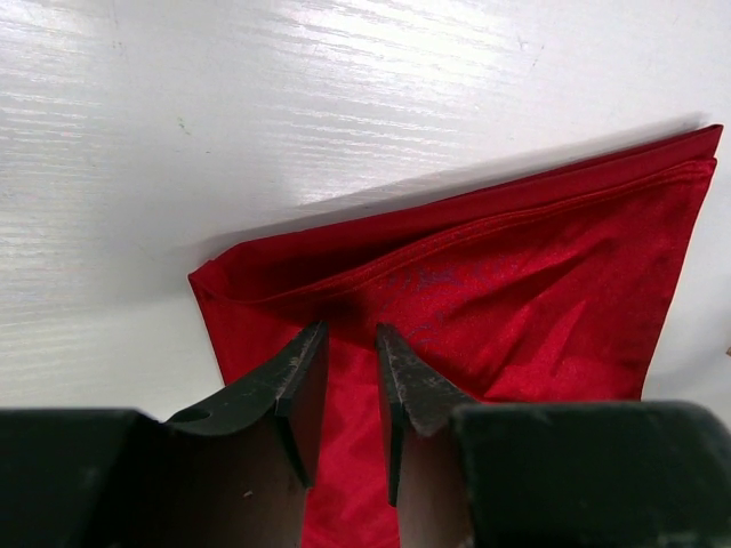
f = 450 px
Side offset from my fingertips to the red fabric @ column 529, row 285? Report lengths in cm. Answer in a sentence.
Lining my fingers up with the red fabric @ column 529, row 285 takes a sideways move of 8.3 centimetres right.
Along the approach direction, how far is the red fabric @ column 529, row 285 past the fingertips? Report lengths in cm. Answer in a sentence.
Moving straight along its axis, the tool tip reaches the level of the red fabric @ column 529, row 285 after 5.0 centimetres.
